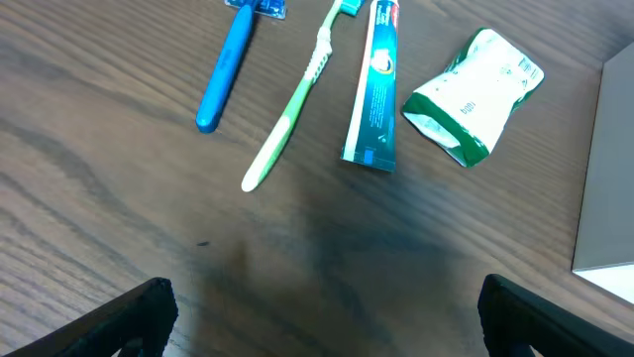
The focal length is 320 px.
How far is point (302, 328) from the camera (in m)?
0.16
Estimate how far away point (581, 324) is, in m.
0.06
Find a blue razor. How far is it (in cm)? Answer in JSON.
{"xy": [205, 118], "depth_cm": 18.3}
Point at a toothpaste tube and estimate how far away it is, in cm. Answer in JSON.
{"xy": [369, 148], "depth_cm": 19.1}
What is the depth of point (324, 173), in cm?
19.0
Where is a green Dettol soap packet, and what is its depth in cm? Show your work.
Pixel: (459, 108)
Edges: (445, 71), (506, 120)
Span in pixels = sqrt((506 - 445)**2 + (120 - 71)**2) = 78 px
Physical span ~ 4.6 cm
Distance from the camera = focal length * physical span / span in pixels = 320 * 4.6 / 78 = 18.9 cm
